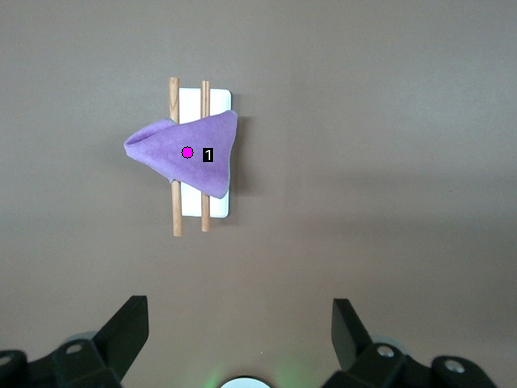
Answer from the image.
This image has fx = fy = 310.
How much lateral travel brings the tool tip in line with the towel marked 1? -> 3.8 inches to the left
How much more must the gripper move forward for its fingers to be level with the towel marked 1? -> 12.0 inches
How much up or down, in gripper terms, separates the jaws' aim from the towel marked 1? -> 4.0 inches up
